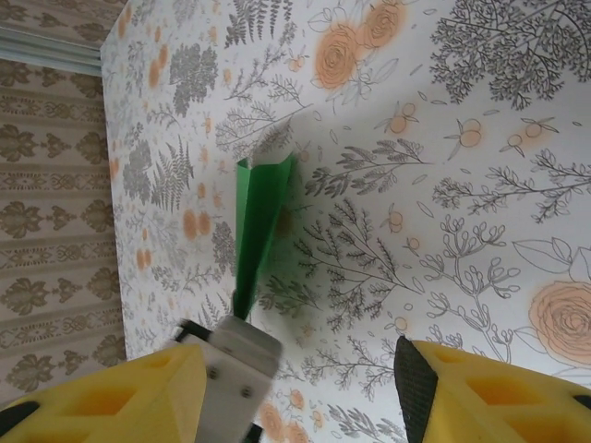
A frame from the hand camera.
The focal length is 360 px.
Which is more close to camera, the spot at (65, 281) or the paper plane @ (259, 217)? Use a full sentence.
Of the spot at (65, 281) and the paper plane @ (259, 217), the shallower in depth is the paper plane @ (259, 217).

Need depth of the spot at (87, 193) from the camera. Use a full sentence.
The spot at (87, 193) lies at roughly 732 mm from the camera.

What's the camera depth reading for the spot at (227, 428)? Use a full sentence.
From where the picture was taken, the spot at (227, 428) is about 196 mm away.

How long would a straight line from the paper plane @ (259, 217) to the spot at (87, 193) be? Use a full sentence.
The spot at (87, 193) lies at a distance from the paper plane @ (259, 217) of about 574 mm.

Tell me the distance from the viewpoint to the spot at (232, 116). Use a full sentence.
By my estimate, the spot at (232, 116) is 375 mm from the camera.

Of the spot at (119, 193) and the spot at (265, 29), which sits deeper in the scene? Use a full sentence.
Between the spot at (119, 193) and the spot at (265, 29), the object deeper in the scene is the spot at (119, 193).

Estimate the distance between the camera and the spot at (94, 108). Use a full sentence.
From where the picture was taken, the spot at (94, 108) is about 747 mm away.

